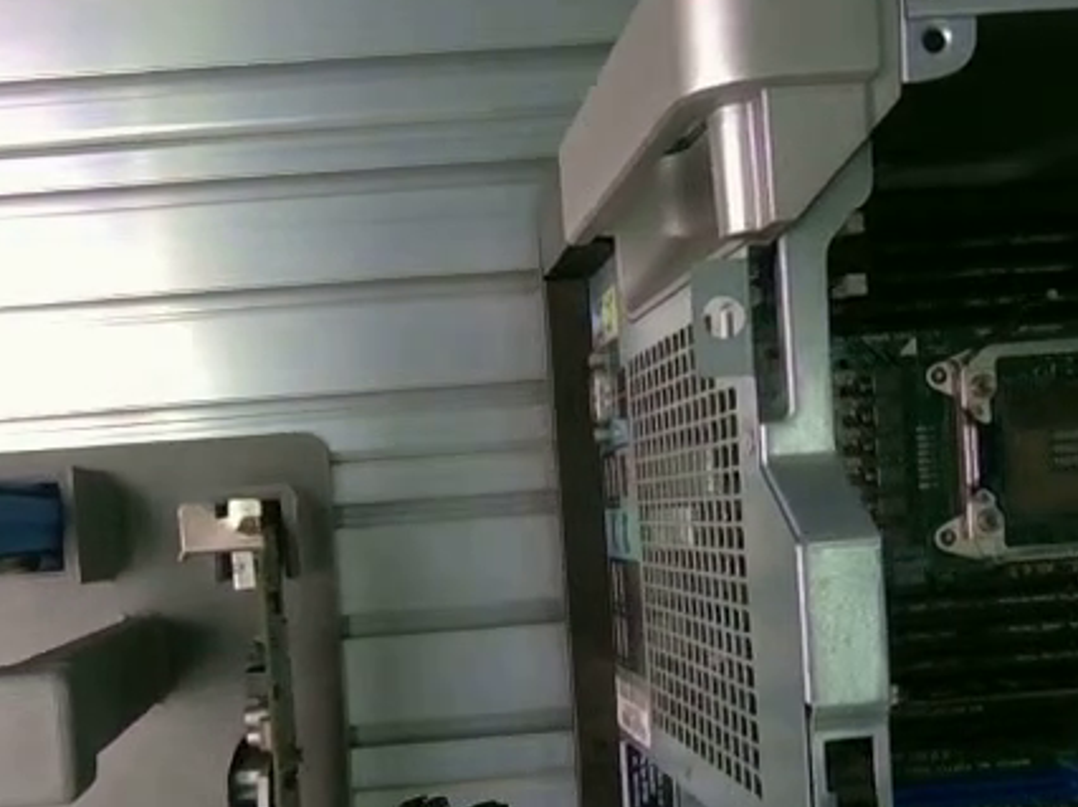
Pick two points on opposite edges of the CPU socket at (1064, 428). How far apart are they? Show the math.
Actual size ≈ 7.5 cm
Endpoints: (1060, 340), (1072, 555)
Size in pixels = √((1072 − 1060)² + (555 − 340)²) = 215 px
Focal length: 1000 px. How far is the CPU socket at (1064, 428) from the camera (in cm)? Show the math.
Depth = focal length × actual size / size in pixels = 1000 × 7.5 / 215 = 34.9 cm
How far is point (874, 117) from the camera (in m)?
0.193
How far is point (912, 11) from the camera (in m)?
0.192
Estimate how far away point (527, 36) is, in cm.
35.1
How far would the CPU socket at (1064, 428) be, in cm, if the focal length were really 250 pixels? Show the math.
Depth = focal length × actual size / size in pixels = 250 × 7.5 / 215 = 8.7 cm
